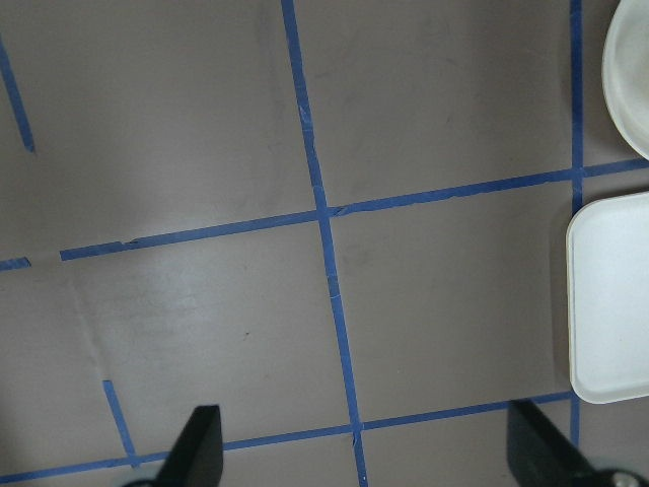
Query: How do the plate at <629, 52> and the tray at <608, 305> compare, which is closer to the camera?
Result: The plate.
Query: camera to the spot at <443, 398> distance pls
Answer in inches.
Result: 19.7 inches.
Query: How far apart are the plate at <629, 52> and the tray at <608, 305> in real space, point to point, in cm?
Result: 24.0 centimetres.
